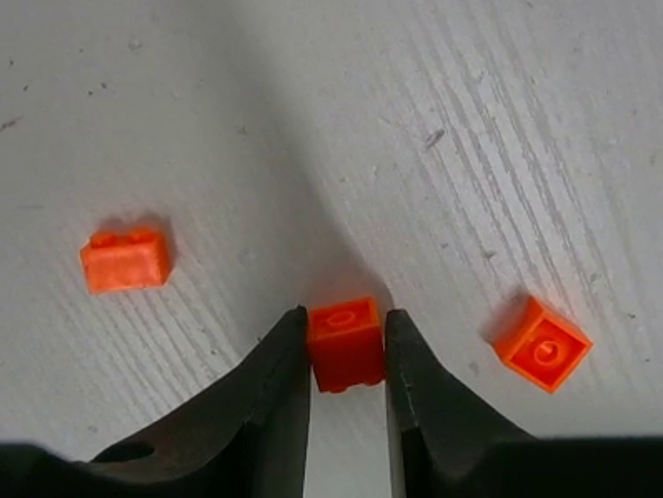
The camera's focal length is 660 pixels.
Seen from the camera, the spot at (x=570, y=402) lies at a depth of 6 inches.
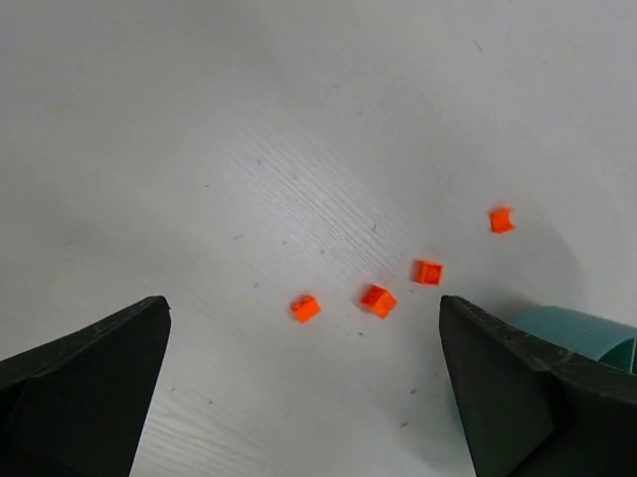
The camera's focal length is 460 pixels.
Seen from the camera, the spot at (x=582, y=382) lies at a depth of 3 inches.
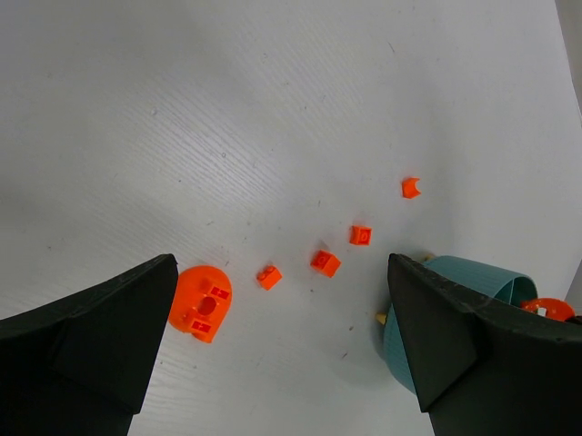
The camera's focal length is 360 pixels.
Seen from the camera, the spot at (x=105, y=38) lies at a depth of 7 inches.
